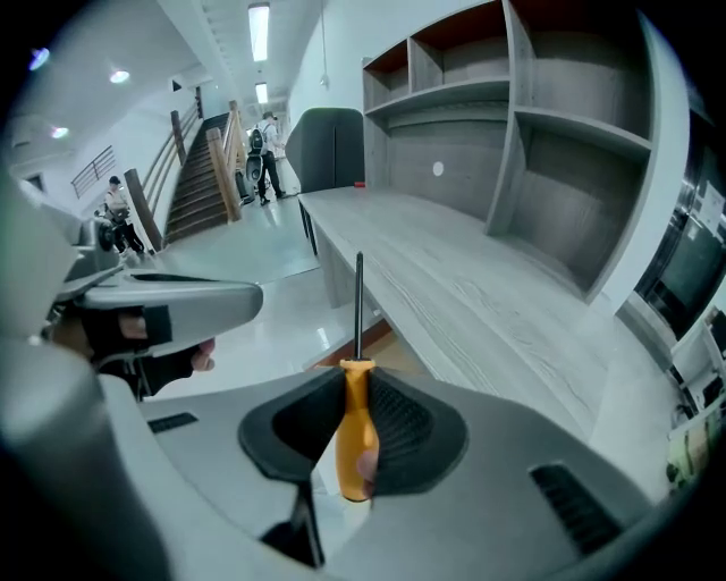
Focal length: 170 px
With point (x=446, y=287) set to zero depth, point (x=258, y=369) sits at 21.1 inches.
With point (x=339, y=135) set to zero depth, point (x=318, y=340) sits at 10.7 inches.
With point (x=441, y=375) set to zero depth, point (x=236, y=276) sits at 35.1 inches.
